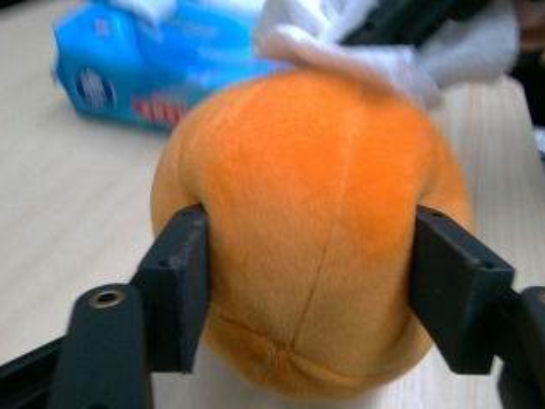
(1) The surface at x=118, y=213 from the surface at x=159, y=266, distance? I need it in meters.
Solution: 0.175
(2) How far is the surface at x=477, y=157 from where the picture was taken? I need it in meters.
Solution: 0.288
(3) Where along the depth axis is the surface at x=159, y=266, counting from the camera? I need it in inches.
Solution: 2.7
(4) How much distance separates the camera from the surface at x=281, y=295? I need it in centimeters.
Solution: 8.6
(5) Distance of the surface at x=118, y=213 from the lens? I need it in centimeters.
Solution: 22.9
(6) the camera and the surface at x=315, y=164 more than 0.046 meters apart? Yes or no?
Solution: yes
